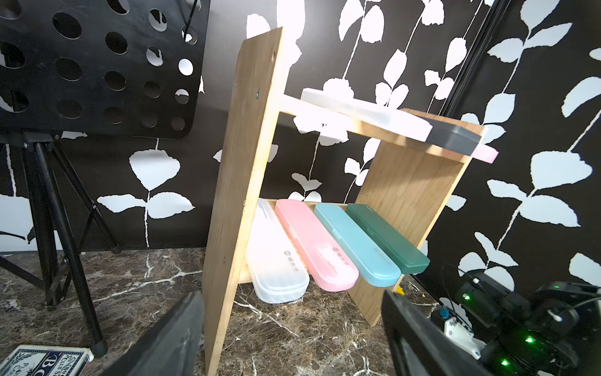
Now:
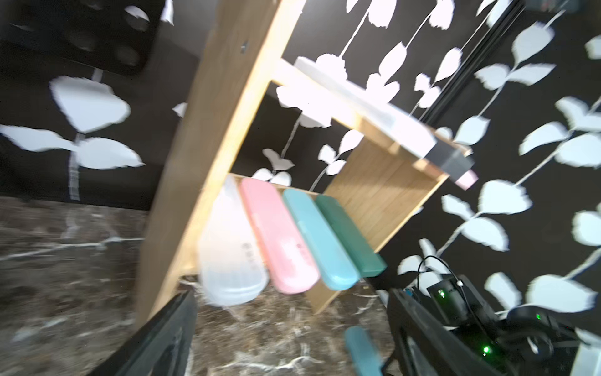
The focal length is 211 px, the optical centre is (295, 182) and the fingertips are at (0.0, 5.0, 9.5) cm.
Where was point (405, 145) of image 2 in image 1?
[404, 134]
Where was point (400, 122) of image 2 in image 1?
[394, 116]
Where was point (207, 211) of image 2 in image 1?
[250, 223]
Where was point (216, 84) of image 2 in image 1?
[243, 126]
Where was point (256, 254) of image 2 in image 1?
[297, 260]
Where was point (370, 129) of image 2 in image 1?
[371, 128]
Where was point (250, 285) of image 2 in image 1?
[295, 284]
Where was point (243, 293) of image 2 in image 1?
[289, 290]
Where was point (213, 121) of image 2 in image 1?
[244, 153]
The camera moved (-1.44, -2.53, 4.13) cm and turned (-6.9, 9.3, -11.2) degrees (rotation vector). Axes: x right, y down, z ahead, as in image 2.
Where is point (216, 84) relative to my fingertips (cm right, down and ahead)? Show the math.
Same point in image 1: (243, 126)
Lens distortion: small
Without the rotation = (243, 126) rotated by (6.9, -9.3, 11.2) degrees = (218, 80)
Shift in y = 80 - 84 = -4 px, too small to triangulate
Depth by eye: about 20.5 cm
Right of the camera: about -7.6 cm
Down from the camera: about -9.0 cm
From the fingertips = (right, down, depth) - fingertips = (-7.6, -9.0, 20.5) - (0.0, 5.0, 9.5) = (-7.6, -14.0, 11.0) cm
Is that point where the fingertips would close? no
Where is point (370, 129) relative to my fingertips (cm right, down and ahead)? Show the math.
Same point in image 1: (371, 128)
Lens distortion: small
Without the rotation = (371, 128) rotated by (6.9, -9.3, 11.2) degrees = (347, 116)
Shift in x = 347 - 370 = -23 px
Pixels from centre = 347 - 295 = 52 px
Depth = (focal length * move right - pixels from centre * move ahead) / shift = (211 * (-1.44) - 52 * 4.13) / (-23) = (-303.84 - 214.76) / (-23) = -518.6 / (-23) = 22.5 cm
Right of the camera: about 8.1 cm
Down from the camera: about -5.4 cm
From the fingertips = (right, down, depth) - fingertips = (8.1, -5.4, 22.5) - (0.0, 5.0, 9.5) = (8.1, -10.4, 13.0) cm
Is that point where the fingertips would close? no
